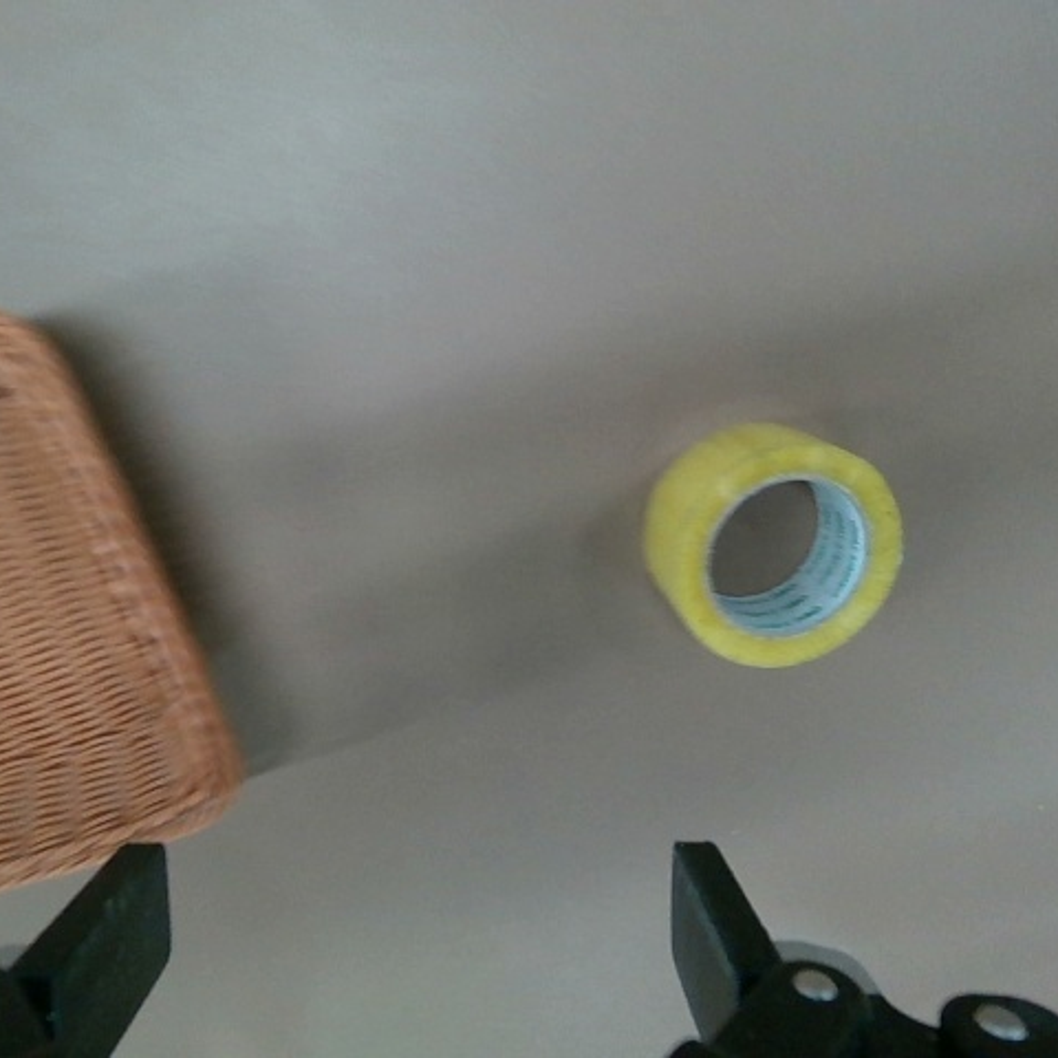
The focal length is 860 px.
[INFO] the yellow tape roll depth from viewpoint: 41 cm.
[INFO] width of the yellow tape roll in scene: 11 cm.
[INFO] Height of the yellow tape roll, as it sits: 4 cm.
